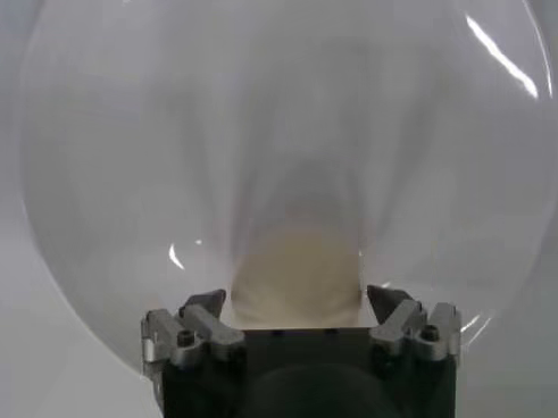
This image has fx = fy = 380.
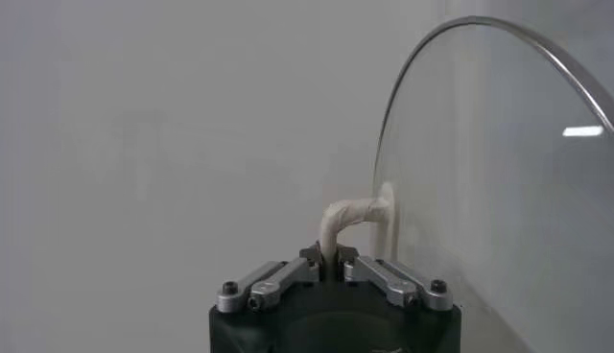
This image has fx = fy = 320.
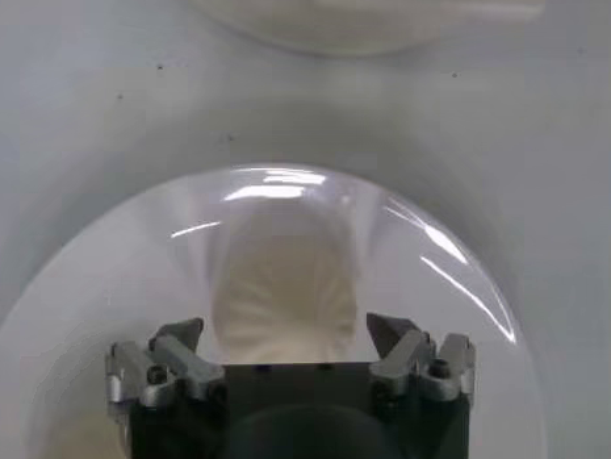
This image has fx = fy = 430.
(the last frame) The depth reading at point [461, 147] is 29.3 cm.
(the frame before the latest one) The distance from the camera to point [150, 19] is 54.1 cm.
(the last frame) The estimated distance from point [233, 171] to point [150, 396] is 13.3 cm.
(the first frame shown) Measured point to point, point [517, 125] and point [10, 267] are 33.8 cm apart.
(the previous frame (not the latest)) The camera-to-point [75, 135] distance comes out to 57.3 cm.
